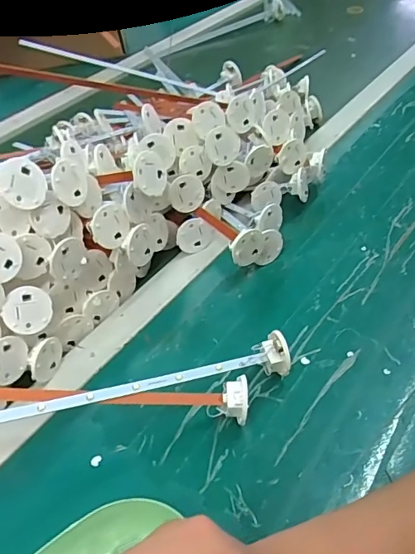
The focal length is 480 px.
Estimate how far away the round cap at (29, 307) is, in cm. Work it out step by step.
Opposite edges: (0, 312), (53, 312)
Actual span ≈ 4.4 cm
Span in the image = 53 − 0 = 53 px
Distance = focal length × actual span ÷ span in the image = 480 × 4.4 ÷ 53 = 39.8 cm
